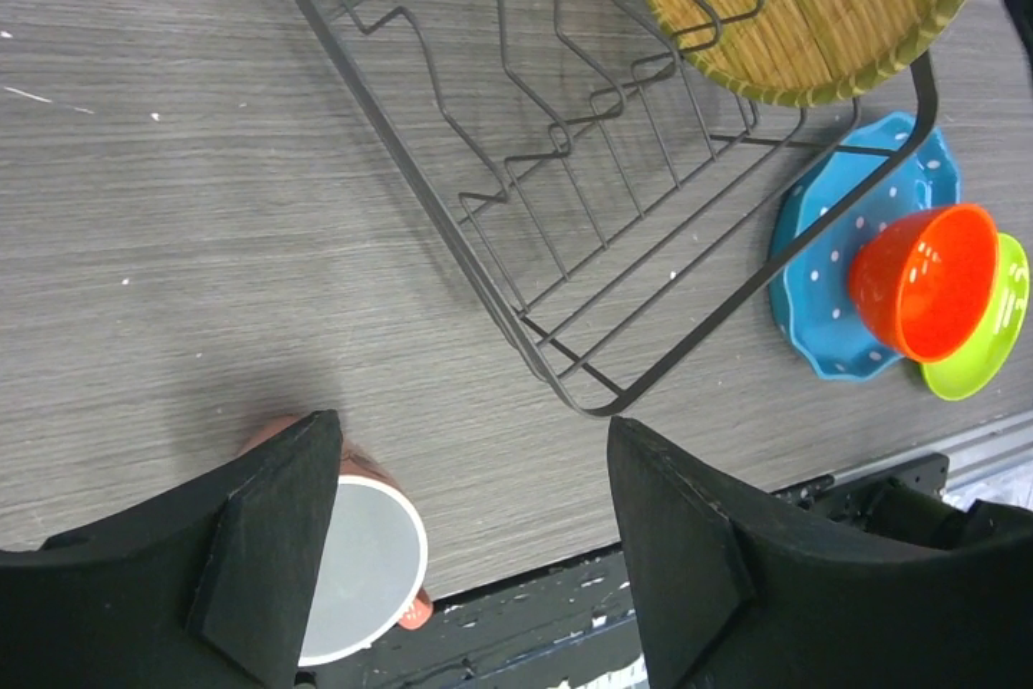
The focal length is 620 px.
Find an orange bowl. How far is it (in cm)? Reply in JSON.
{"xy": [944, 280], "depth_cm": 45.9}
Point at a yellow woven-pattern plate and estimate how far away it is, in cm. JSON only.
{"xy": [814, 50], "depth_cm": 29.2}
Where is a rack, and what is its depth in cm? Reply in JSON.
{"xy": [586, 207], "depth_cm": 35.6}
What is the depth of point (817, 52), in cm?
29.1
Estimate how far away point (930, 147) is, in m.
0.458
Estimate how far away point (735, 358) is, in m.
0.451
